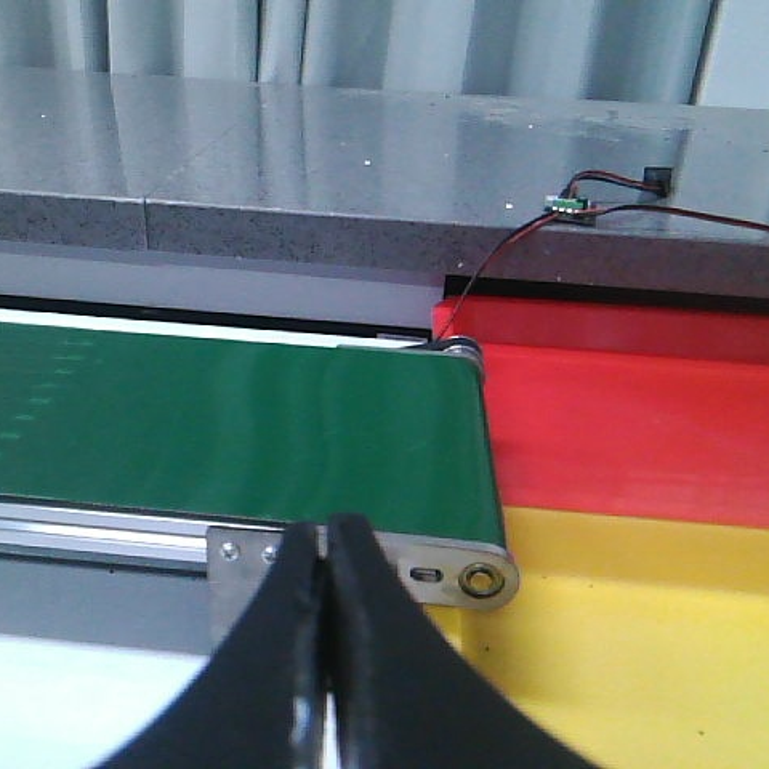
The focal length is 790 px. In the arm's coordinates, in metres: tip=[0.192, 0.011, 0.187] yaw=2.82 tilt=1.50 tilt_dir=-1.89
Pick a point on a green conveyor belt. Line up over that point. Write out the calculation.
Green conveyor belt: at (261, 431)
Where the gripper would land: below the image
Error right in the image ~ -0.028 m
Error up in the image ~ 0.212 m
Image right, in the arm's axes = (cos(yaw), sin(yaw)) = (cos(2.82), sin(2.82)) = (-0.949, 0.316)
Image up, in the arm's axes = (-sin(yaw), cos(yaw)) = (-0.316, -0.949)
Move = error right * image right + error up * image up = -0.028 * (-0.949, 0.316) + 0.212 * (-0.316, -0.949) = (-0.040, -0.210) m
Target = tip + move = (0.192, 0.011) + (-0.040, -0.210) = (0.152, -0.199) m
Distance to move = sqrt((-0.040)**2 + (-0.210)**2) = 0.214 m
Already lined up (within 0.02 m)? 0.214 >= 0.02, so no
